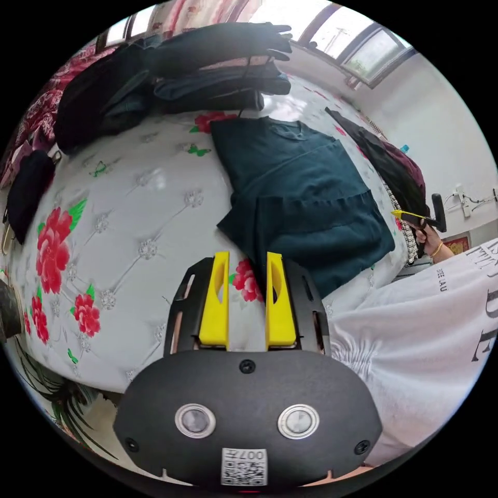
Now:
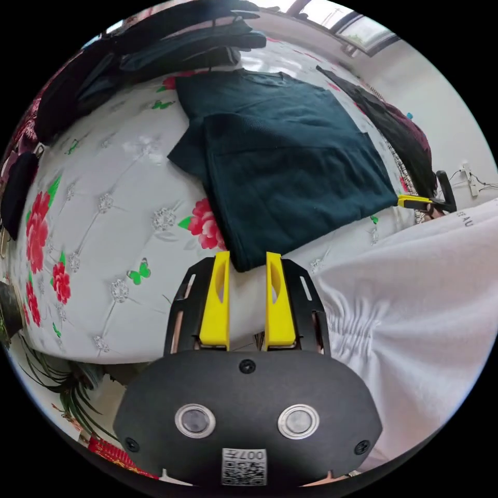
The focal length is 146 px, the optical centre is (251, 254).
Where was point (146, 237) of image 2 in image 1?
hidden
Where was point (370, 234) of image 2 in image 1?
[368, 279]
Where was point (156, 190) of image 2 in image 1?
[202, 246]
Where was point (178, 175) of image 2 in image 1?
[222, 235]
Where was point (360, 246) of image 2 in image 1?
[360, 291]
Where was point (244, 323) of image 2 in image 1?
hidden
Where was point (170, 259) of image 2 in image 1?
hidden
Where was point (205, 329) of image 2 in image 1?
on the gripper
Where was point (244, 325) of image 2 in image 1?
hidden
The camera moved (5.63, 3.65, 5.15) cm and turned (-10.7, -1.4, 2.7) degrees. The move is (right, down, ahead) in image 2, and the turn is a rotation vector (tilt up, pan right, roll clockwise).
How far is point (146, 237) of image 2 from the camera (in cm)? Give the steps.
Match in image 1: hidden, so can't triangulate
Depth by eye ≈ 15.5 cm
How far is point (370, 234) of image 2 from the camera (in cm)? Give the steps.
Match in image 1: (368, 279)
Lens distortion: too large to triangulate
Depth by eye ≈ 23.9 cm
